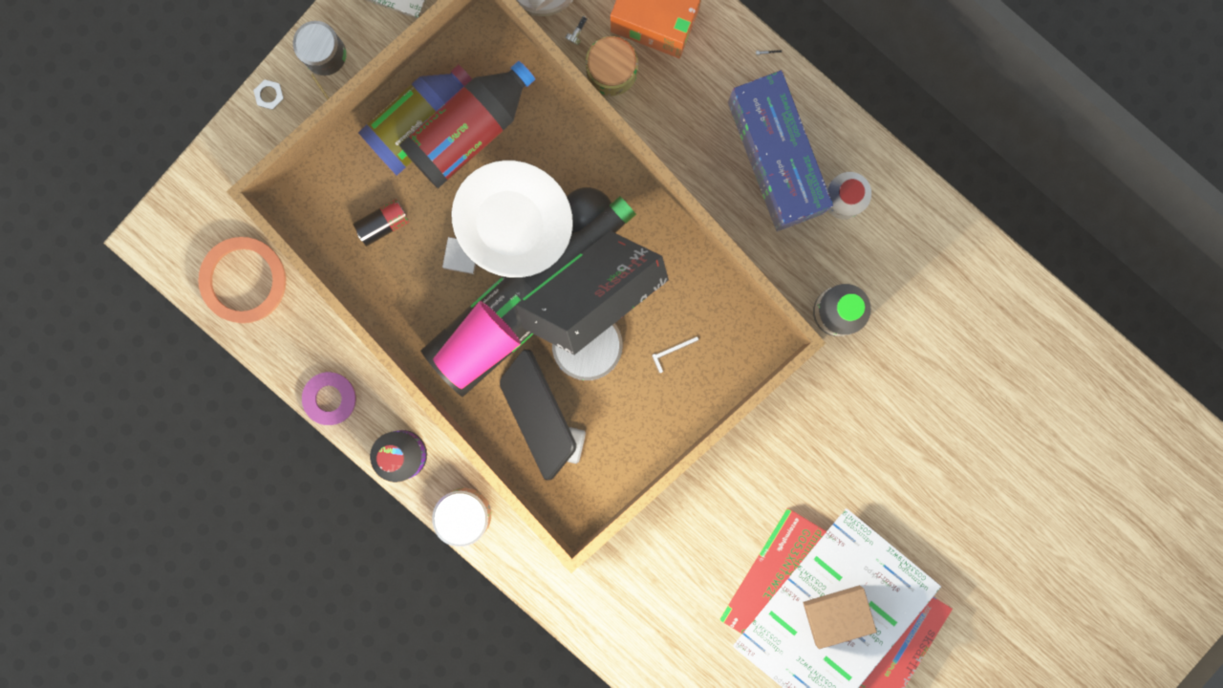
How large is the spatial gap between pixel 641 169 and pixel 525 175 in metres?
0.163

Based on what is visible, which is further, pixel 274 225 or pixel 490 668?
pixel 490 668

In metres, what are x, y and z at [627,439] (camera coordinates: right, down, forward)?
(0.019, 0.116, 3.977)

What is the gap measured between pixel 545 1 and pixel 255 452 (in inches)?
41.99

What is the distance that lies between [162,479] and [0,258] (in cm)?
39.1

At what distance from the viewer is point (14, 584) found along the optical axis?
465.5 cm

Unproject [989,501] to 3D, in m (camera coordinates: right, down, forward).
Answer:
(0.460, 0.191, 3.979)

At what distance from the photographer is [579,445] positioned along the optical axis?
395.4 cm

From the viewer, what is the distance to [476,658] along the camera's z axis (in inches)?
183.22

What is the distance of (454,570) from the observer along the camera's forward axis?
4655 millimetres

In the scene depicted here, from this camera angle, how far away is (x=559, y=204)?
3896mm

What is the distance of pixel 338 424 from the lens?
3.980m

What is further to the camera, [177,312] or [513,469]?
[177,312]

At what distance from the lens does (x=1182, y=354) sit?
183.45 inches

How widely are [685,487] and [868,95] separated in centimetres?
90.9

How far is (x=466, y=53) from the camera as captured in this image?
3.984m
